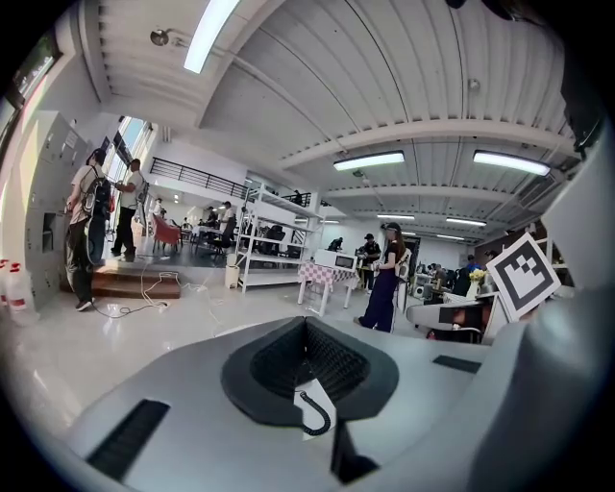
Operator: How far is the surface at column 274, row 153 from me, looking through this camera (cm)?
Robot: 279.7 centimeters
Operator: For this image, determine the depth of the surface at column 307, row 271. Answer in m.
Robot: 2.319 meters
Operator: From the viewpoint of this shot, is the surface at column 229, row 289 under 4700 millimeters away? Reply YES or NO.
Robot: YES
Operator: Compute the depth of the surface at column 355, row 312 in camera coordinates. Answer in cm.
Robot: 240.4 centimeters
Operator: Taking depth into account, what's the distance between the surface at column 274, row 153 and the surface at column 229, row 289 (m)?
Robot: 2.920 meters
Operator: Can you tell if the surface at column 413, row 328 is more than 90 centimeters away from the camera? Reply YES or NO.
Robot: YES
